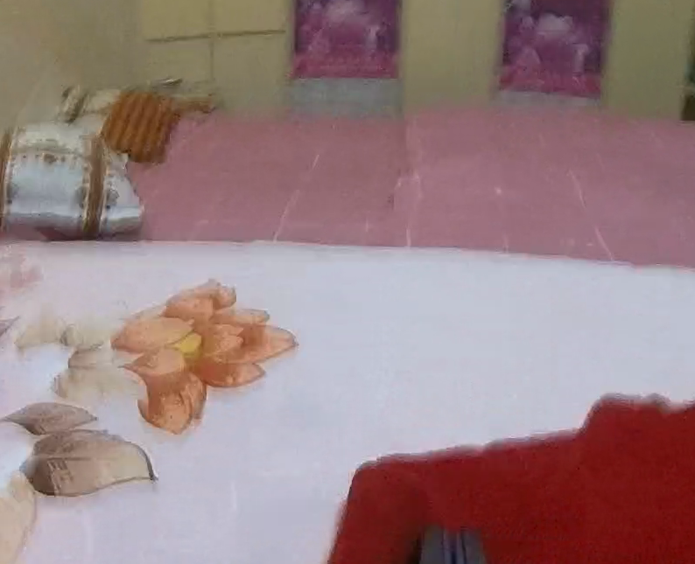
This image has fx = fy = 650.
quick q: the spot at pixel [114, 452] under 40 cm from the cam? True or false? True.
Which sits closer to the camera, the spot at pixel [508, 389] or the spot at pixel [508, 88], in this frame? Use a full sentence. Comparing the spot at pixel [508, 389] with the spot at pixel [508, 88], the nearer to the camera is the spot at pixel [508, 389].
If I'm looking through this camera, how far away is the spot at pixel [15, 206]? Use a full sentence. Measured from the camera, the spot at pixel [15, 206] is 102.8 cm away.
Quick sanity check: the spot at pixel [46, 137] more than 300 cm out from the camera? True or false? False.
